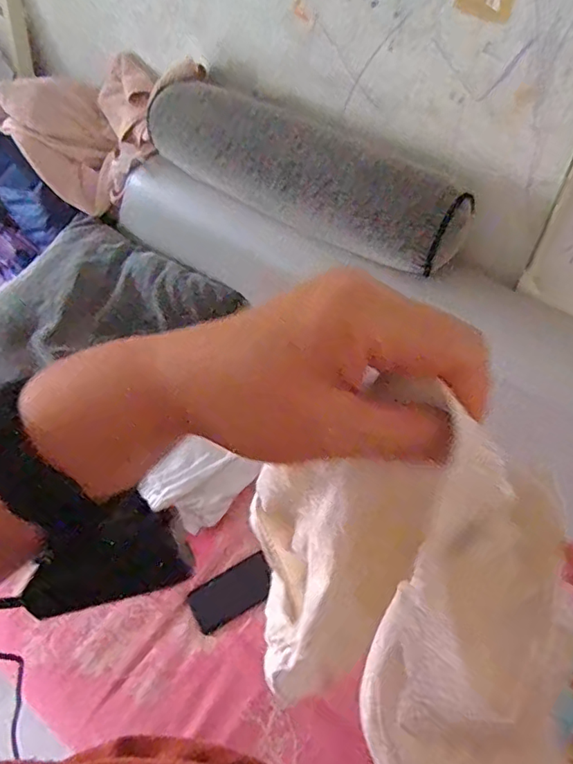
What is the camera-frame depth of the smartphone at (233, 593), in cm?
90.5
